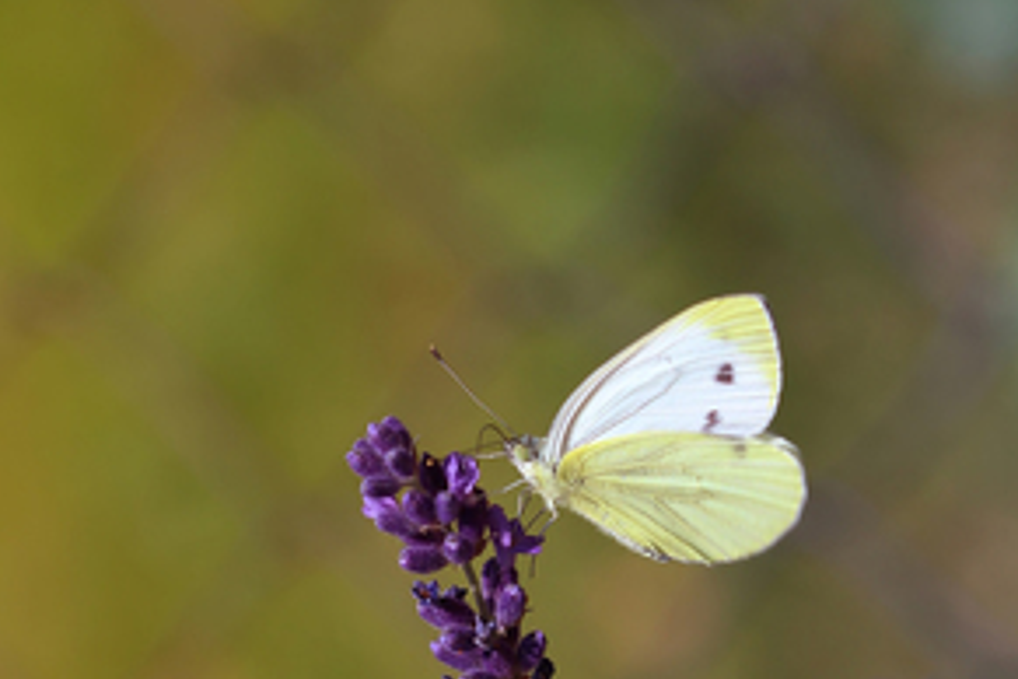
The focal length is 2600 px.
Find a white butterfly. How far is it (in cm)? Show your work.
Pixel: (676, 442)
Edge pixels: (554, 516), (781, 369)
Span in the image = sqrt((781 - 554)**2 + (516 - 369)**2) = 270 px
True span ~ 2.6 cm
Depth = focal length * true span / span in the image = 2600 * 2.6 / 270 = 25.0 cm
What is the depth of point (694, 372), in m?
0.255
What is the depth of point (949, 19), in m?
0.372
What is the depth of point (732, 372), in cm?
25.4
